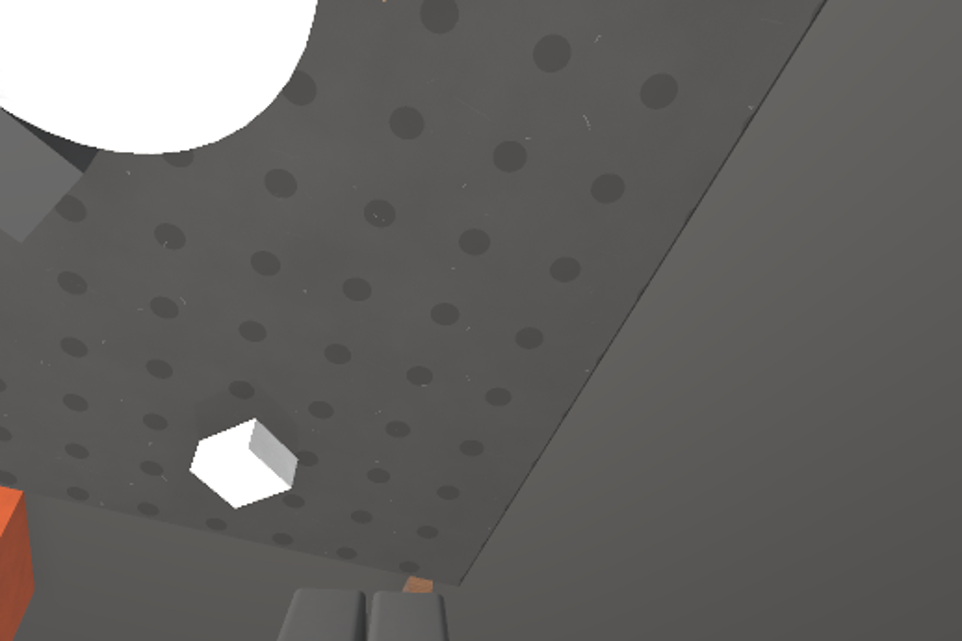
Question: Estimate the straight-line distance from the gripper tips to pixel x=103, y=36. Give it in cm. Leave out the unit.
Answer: 30.1

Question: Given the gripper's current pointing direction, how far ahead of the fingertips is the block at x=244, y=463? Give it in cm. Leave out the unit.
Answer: 31.4

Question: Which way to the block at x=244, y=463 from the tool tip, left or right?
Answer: left

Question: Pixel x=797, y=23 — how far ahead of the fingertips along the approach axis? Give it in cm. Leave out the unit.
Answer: 27.4

